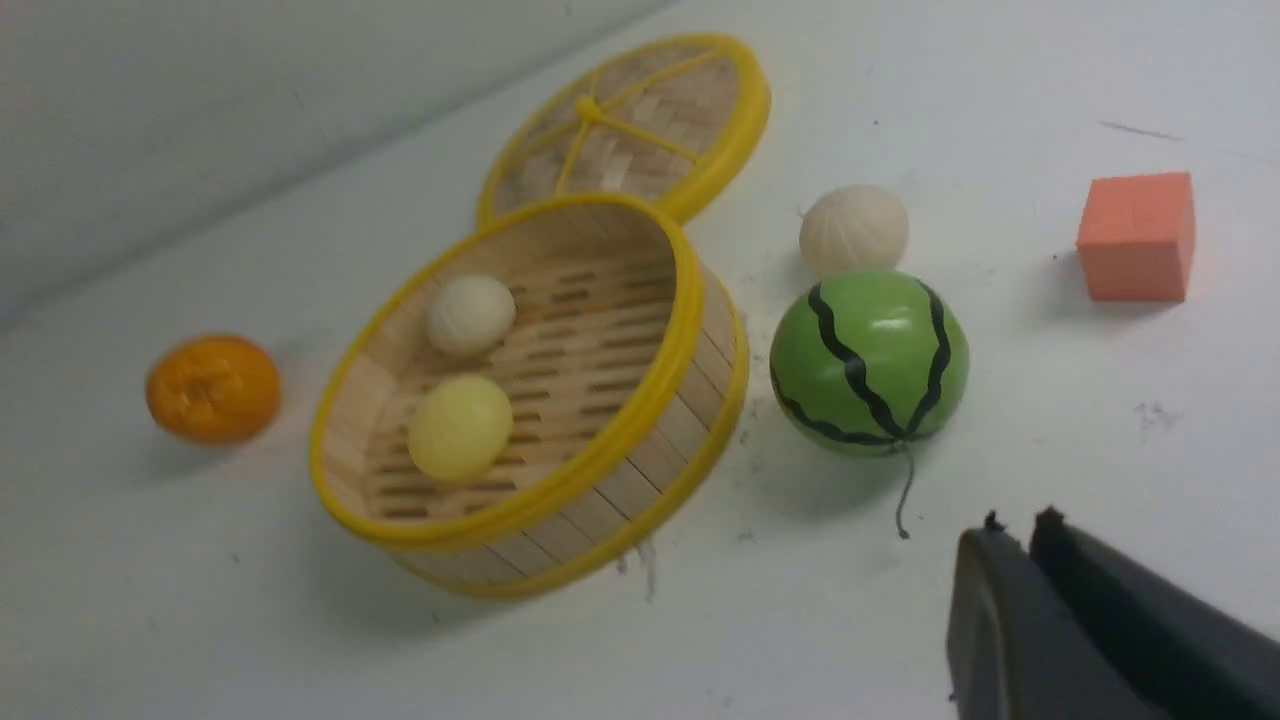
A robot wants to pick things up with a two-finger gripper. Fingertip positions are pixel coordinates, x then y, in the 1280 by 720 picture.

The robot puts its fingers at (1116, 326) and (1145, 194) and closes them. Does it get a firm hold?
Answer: Yes

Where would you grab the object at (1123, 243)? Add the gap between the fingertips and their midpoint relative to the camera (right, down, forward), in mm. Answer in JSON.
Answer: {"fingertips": [[1068, 260], [1233, 254]], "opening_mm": 56, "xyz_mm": [184, -45, 344]}

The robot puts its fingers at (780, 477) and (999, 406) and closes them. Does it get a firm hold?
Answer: No

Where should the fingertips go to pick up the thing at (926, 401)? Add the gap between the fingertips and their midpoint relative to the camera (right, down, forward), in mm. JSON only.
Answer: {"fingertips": [[767, 412], [977, 320]], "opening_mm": 85, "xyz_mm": [79, -3, 342]}

